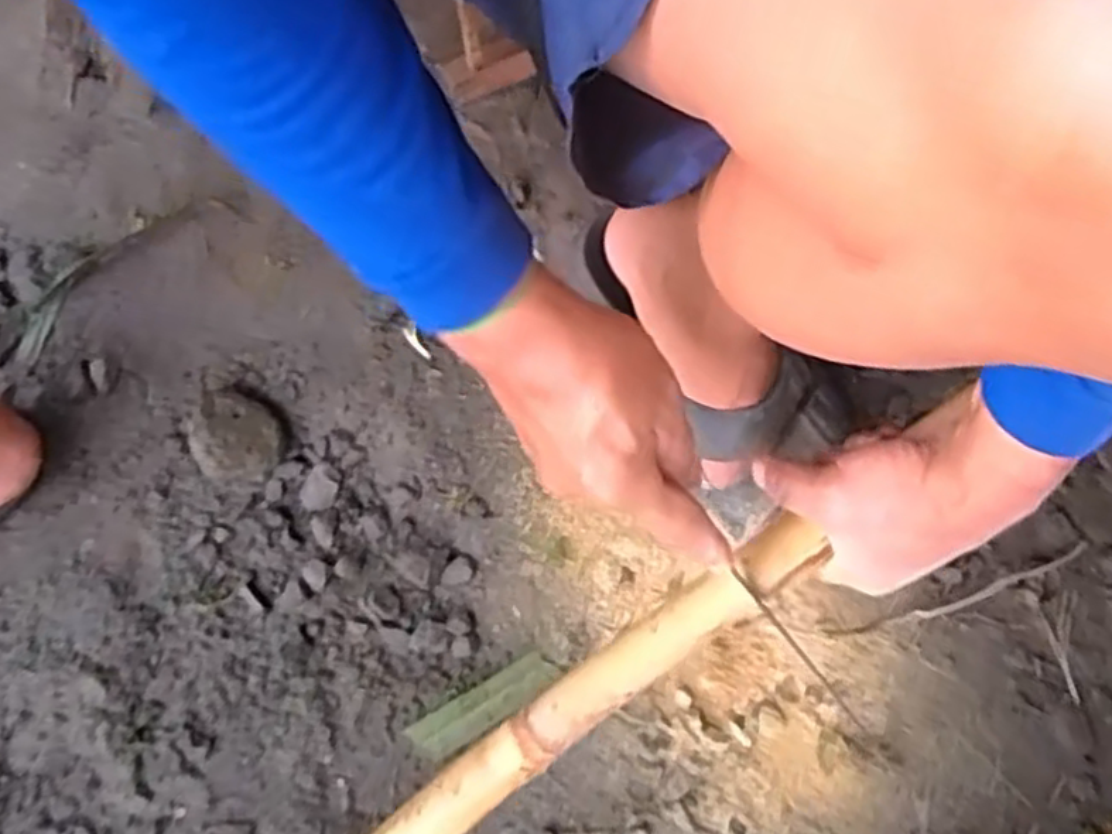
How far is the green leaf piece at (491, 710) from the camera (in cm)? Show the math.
Endpoints: (416, 750), (550, 661)
Actual span ~ 10.2 cm
Span in pixels = sqrt((550 - 416)**2 + (750 - 661)**2) = 161 px
Focal length ~ 920 px
Distance = focal length * actual span / span in pixels = 920 * 10.2 / 161 = 58.3 cm
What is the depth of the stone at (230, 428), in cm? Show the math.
Endpoints: (184, 433), (287, 433)
Actual span ~ 6.8 cm
Span in pixels = 287 - 184 = 103 px
Distance = focal length * actual span / span in pixels = 920 * 6.8 / 103 = 60.7 cm
